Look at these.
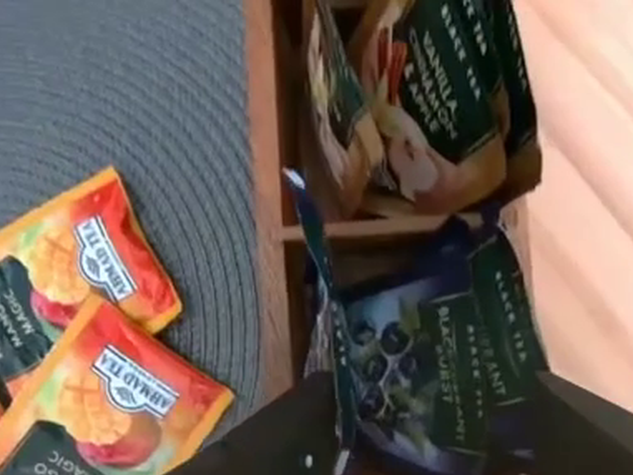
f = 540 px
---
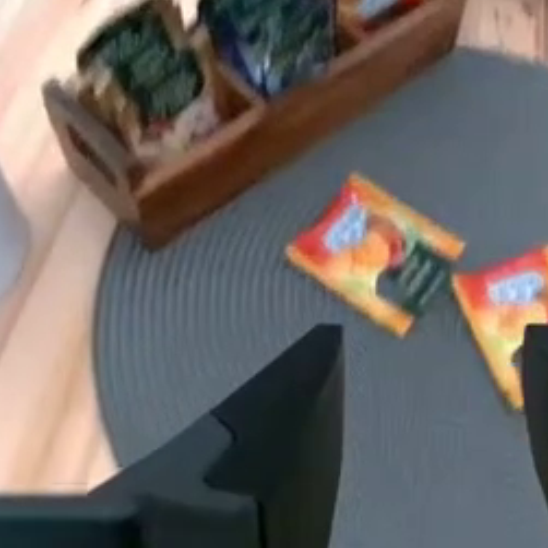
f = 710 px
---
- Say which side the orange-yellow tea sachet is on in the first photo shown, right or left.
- Left
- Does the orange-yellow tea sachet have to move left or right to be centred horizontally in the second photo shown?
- Left
